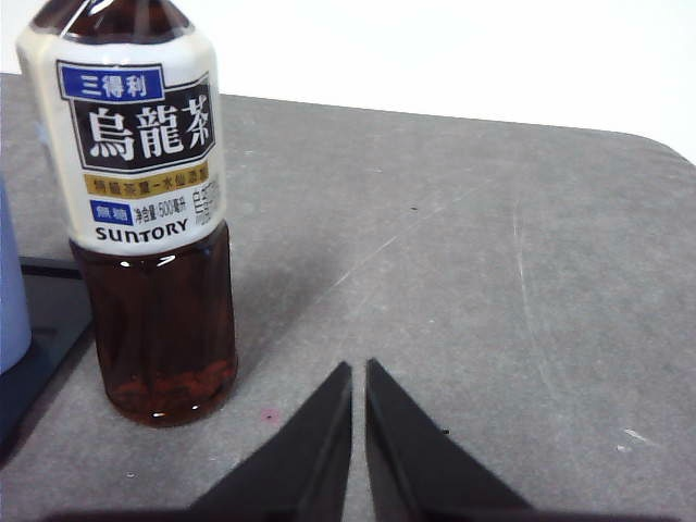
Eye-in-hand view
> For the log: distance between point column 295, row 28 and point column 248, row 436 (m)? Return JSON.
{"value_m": 0.538}
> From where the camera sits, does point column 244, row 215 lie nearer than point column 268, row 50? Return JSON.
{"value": true}
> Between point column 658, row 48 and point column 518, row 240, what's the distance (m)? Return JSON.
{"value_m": 0.400}
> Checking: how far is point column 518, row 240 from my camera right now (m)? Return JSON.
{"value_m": 0.418}
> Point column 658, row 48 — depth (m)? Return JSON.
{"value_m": 0.617}
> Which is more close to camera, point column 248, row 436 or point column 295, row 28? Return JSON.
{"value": "point column 248, row 436"}
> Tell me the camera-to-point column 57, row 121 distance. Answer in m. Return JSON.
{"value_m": 0.158}
